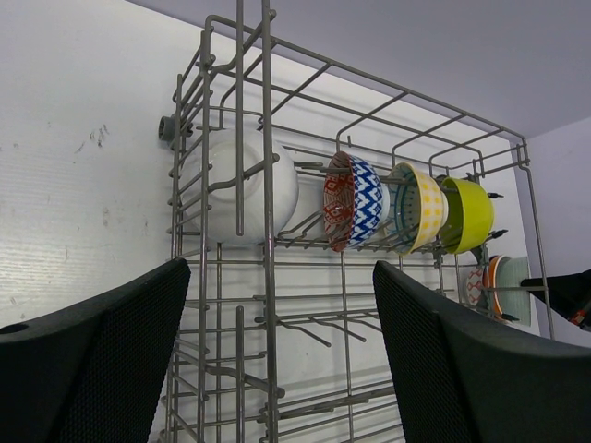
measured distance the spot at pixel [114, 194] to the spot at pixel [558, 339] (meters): 0.909
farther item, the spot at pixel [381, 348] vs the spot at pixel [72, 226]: spot at pixel [381, 348]
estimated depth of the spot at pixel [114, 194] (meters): 0.372
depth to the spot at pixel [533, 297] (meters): 0.784
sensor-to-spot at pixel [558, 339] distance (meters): 0.779
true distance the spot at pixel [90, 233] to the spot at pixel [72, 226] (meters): 0.016
